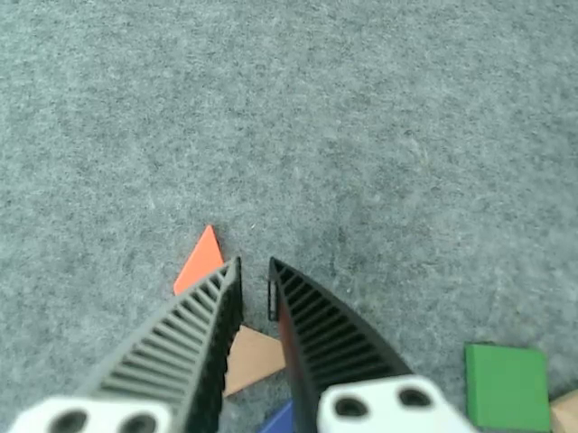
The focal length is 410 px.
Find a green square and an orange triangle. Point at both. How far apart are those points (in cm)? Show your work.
Green square: at (506, 387), depth ≈ 18.8 cm
Orange triangle: at (200, 262), depth ≈ 18.8 cm
Offset across the image ≈ 15.1 cm
Depth offset = 18.8 − 18.8 = 0.0 cm
Straight-line distance = √(offset across the image² + depth offset²) = √(15.1² + 0.0²) = 15.1 cm
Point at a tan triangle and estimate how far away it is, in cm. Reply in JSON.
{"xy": [255, 356], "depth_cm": 17.6}
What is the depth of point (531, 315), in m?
0.210
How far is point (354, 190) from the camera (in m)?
0.224
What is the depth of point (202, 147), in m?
0.223
